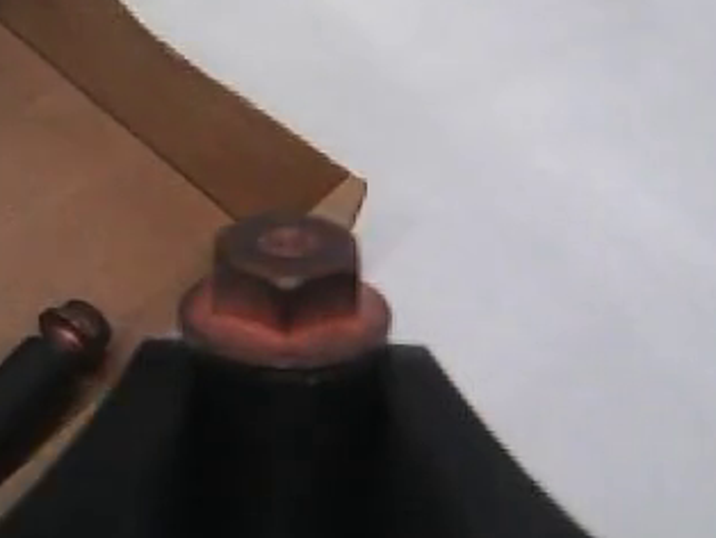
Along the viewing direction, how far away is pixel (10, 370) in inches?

Roughly 10.8 in

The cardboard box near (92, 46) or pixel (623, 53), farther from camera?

Pixel (623, 53)

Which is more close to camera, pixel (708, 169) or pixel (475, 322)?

Pixel (475, 322)

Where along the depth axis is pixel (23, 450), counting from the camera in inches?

Roughly 10.9 in

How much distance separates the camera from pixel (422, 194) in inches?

Roughly 14.9 in

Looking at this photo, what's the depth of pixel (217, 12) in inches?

Roughly 15.6 in

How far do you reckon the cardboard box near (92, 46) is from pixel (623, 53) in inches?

Roughly 8.9 in

